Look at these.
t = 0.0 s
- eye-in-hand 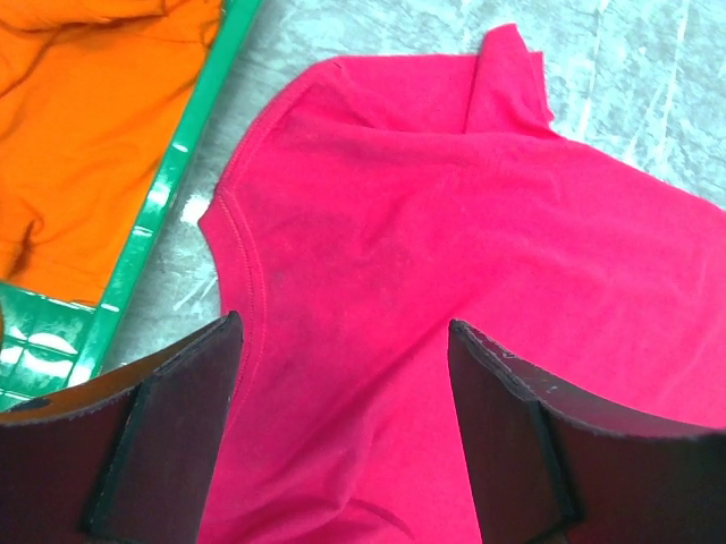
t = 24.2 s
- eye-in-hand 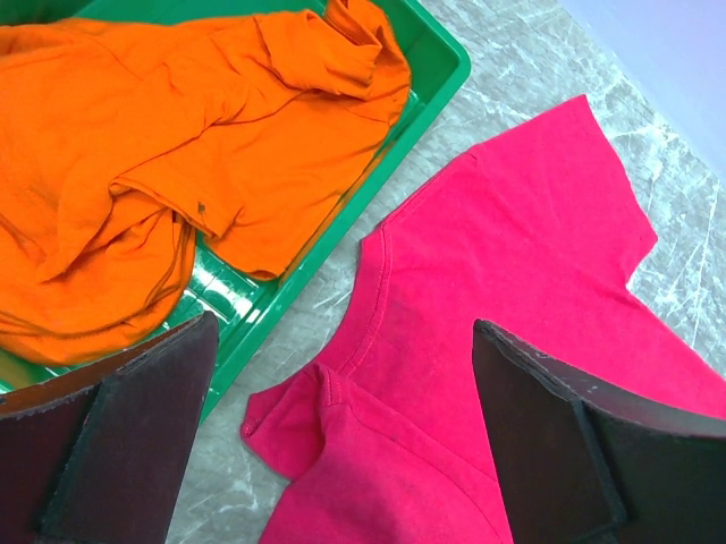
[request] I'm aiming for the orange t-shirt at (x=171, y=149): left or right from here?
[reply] I'm going with left.
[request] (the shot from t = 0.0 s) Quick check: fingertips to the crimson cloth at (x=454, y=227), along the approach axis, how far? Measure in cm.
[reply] I'd say 16.4 centimeters.
